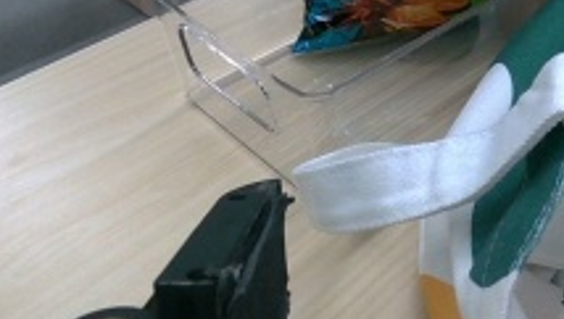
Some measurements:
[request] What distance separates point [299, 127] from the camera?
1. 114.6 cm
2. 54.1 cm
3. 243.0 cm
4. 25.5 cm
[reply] 4. 25.5 cm
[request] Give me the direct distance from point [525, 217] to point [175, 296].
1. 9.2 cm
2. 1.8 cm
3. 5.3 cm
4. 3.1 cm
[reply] 1. 9.2 cm
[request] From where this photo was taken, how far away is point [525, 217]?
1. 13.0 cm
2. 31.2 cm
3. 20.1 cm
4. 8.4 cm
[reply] 1. 13.0 cm
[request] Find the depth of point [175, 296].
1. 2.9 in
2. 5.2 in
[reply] 1. 2.9 in
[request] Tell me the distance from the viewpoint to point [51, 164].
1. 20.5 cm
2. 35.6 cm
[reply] 2. 35.6 cm
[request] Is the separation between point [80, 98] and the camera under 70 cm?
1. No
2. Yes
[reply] 2. Yes
